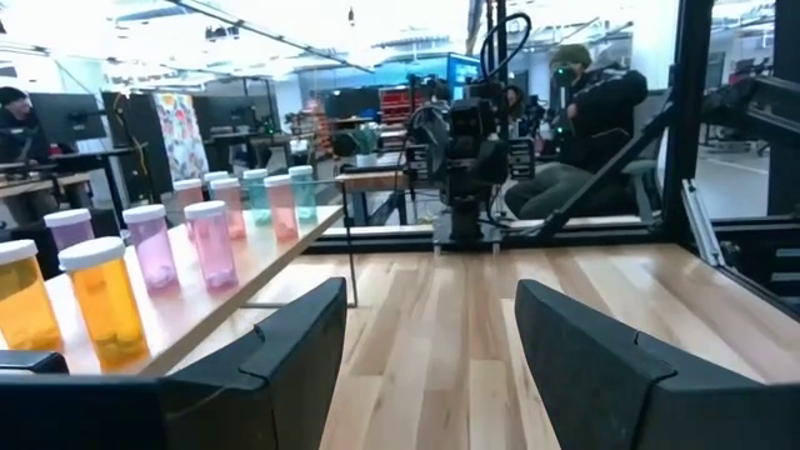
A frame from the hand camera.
Input: How far forward, along the gripper's axis, is the pink bottle at [204, 213] from the tips of the jaws?
1: 287 mm
2: 996 mm
3: 154 mm
4: 534 mm
Output: 3: 154 mm
Input: How far to the left or right of where the gripper is pointing is the white cap at [95, 251]?
1: left by 157 mm
2: right by 157 mm
Output: 1: left by 157 mm
Input: Looking at the gripper, is the pink bottle at [204, 213] off to its left or its right?
1: right
2: left
Output: 2: left
Input: If the end effector travels 50 mm straight along where it's pointed, does it stop short of the white cap at [95, 251]?
1: No
2: Yes
Output: 2: Yes
